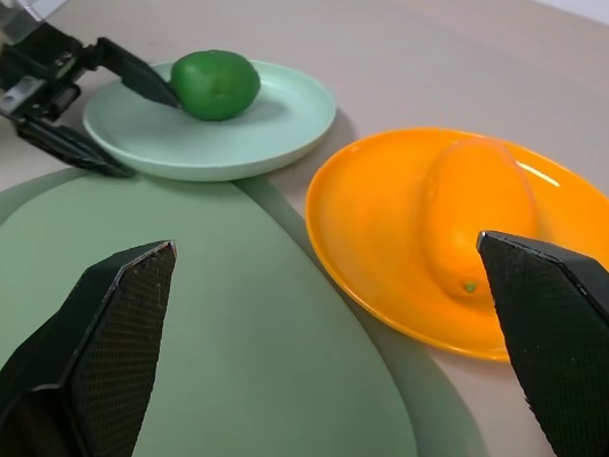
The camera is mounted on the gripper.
Input: What width must the gripper clear to close on the green lime @ (x=216, y=84) (inches)? No need to be exact.
Output: 3
Input: Compute the depth of the green lime @ (x=216, y=84) in camera coordinates. Measure in inches. No need to be exact.
Output: 13
